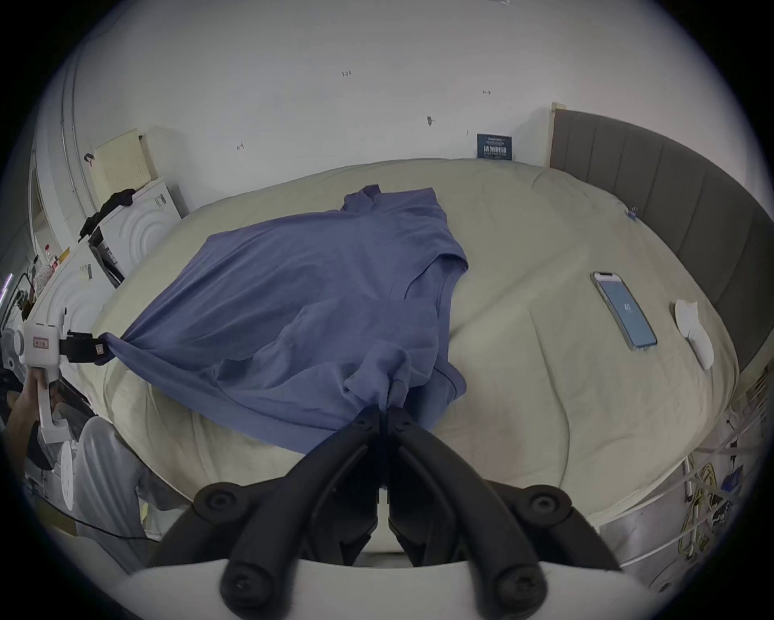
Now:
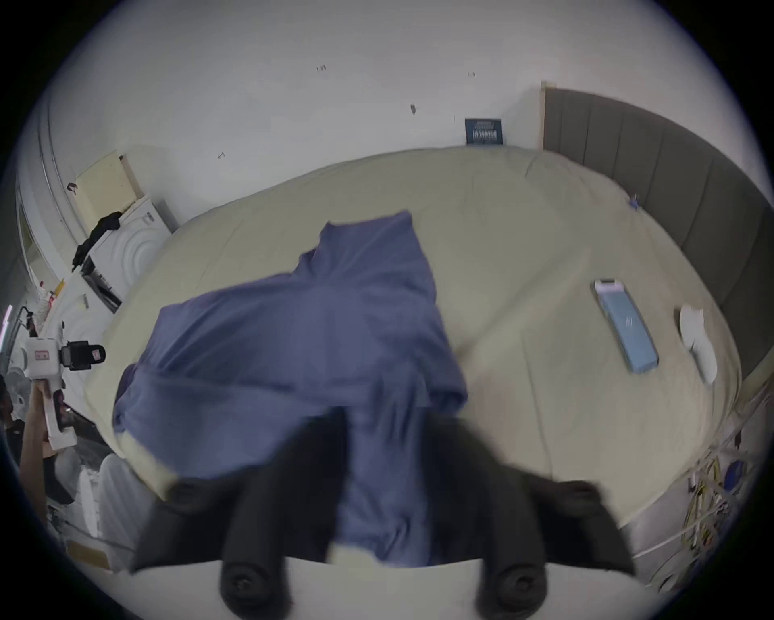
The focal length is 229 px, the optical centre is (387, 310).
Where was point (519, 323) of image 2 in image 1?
[526, 298]
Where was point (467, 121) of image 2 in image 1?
[479, 136]
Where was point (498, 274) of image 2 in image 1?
[505, 258]
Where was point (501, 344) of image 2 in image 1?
[510, 314]
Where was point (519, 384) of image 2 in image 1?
[529, 348]
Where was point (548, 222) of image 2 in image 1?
[551, 223]
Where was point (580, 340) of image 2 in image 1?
[583, 317]
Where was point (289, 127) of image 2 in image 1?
[310, 127]
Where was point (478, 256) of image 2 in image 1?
[487, 244]
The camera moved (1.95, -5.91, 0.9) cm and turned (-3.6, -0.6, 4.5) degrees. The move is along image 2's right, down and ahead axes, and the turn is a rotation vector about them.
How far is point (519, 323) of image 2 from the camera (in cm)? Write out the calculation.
Match in image 1: (526, 298)
Lens distortion: too large to triangulate
Depth by eye ~ 23.8 cm
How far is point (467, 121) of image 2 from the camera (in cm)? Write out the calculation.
Match in image 1: (479, 136)
Lens distortion: too large to triangulate
Depth by eye ~ 74.5 cm
